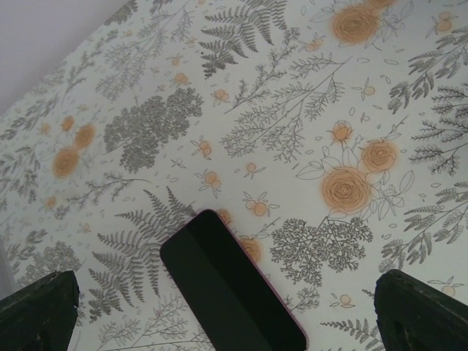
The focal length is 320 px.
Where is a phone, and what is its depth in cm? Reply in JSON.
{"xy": [240, 311], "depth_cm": 27.0}
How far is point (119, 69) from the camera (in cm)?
40.8
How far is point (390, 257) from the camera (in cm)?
25.1
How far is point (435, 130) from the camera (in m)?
0.27
